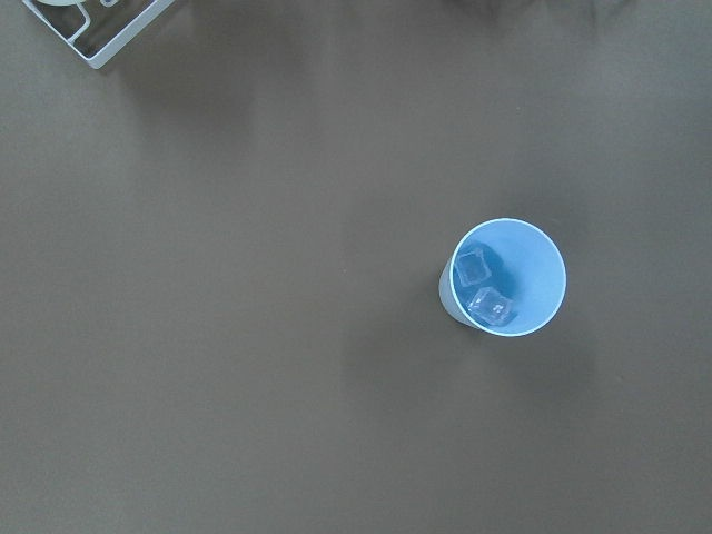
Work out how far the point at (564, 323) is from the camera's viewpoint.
The point at (564, 323) sits about 417 mm away.
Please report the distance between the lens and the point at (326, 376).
Somewhere near 400 mm.
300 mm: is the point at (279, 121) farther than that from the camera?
yep
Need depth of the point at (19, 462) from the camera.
Maybe 380 mm.
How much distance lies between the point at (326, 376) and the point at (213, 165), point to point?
I'd say 192 mm.
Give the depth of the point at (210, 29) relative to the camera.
I'd say 432 mm.
